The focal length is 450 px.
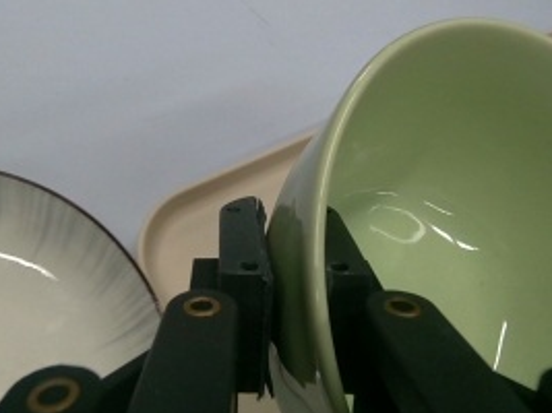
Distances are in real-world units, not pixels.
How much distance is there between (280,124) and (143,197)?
0.089m

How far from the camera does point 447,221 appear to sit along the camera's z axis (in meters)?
0.139

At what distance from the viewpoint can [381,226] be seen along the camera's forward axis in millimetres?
139

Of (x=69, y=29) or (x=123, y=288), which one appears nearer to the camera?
(x=123, y=288)

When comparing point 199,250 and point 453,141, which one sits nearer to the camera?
point 453,141

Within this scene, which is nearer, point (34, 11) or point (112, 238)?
point (112, 238)

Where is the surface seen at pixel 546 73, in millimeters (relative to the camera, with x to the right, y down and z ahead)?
(56, -28, 100)

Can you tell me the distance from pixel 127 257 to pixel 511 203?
0.124m

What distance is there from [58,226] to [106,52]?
0.123 metres

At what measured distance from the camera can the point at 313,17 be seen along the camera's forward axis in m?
0.307

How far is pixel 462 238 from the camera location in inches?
5.51

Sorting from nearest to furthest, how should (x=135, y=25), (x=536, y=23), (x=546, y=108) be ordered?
(x=546, y=108), (x=135, y=25), (x=536, y=23)

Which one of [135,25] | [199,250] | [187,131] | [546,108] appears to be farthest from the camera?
[135,25]

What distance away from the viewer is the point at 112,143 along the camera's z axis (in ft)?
0.712

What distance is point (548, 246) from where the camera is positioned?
0.422 feet

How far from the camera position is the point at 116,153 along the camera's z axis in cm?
21.5

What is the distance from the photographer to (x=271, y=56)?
0.910 ft

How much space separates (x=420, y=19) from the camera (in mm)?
338

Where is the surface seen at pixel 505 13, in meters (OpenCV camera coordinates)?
(0.178, -0.151, 0.371)

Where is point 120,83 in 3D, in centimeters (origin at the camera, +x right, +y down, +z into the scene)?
(-8.4, -6.7, 23.6)

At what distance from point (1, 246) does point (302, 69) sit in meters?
0.196

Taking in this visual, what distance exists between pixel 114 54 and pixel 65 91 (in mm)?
38

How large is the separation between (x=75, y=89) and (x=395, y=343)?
0.715ft
